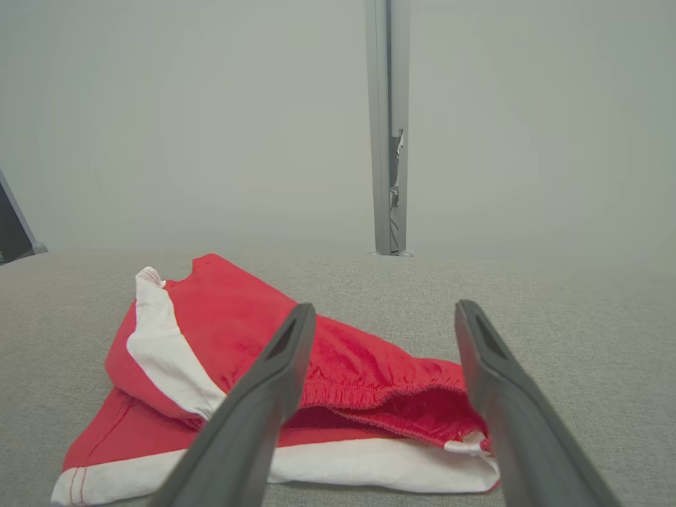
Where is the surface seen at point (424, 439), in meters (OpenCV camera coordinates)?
(0.050, 0.108, 0.187)

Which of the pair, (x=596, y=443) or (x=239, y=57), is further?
(x=239, y=57)

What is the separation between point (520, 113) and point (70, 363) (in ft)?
2.358

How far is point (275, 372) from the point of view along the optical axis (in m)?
0.077

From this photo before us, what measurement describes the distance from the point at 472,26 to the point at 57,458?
742mm

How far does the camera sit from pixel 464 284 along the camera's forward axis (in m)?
0.386

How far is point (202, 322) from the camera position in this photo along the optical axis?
0.938 feet

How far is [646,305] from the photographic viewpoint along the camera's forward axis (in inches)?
12.84

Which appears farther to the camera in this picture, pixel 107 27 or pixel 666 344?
pixel 107 27

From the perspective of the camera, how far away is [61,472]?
8.41 inches

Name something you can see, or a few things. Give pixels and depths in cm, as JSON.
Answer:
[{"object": "garment", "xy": [324, 381], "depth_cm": 21.4}]

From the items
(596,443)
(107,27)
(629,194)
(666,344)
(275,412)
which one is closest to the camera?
(275,412)

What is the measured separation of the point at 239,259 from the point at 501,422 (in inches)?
18.63

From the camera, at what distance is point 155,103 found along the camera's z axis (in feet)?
2.562

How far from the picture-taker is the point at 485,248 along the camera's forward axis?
2.378 feet

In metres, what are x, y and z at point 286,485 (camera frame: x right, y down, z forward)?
(-0.031, 0.139, 0.200)

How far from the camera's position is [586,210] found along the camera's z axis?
63.2 cm

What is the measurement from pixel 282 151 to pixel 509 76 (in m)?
0.452
